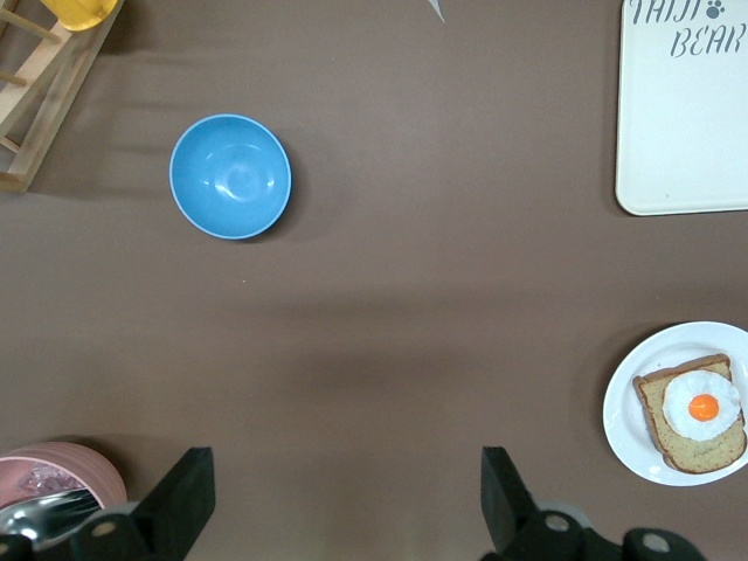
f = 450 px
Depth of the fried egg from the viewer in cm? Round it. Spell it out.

fifty-six centimetres

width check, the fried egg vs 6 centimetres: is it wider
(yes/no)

yes

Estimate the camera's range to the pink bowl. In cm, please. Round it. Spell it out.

fifty-seven centimetres

